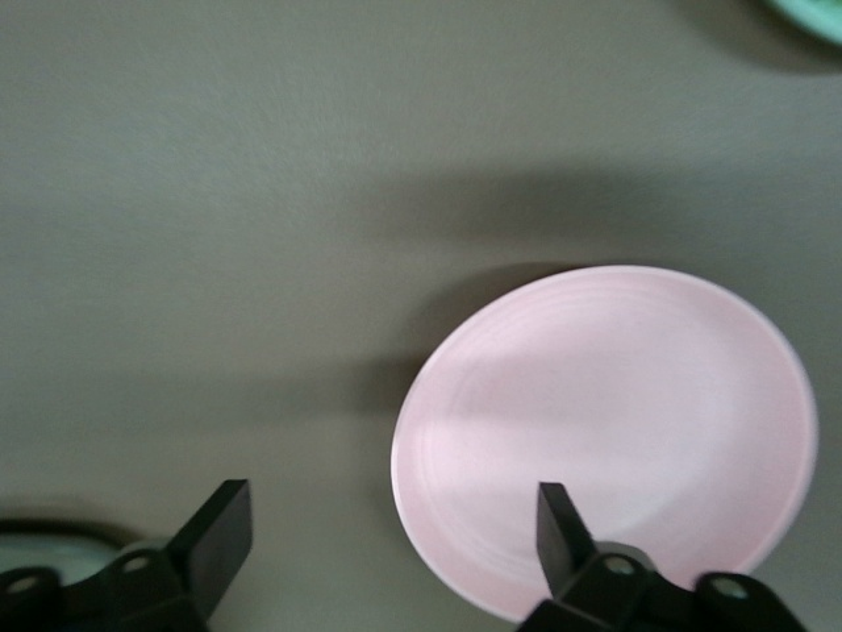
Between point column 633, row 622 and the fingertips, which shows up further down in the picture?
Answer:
point column 633, row 622
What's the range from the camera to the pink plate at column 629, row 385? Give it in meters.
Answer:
0.255 meters
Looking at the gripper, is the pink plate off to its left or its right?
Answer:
right
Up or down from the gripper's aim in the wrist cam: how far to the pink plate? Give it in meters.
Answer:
up: 0.022 meters
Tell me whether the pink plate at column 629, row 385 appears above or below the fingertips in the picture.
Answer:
above
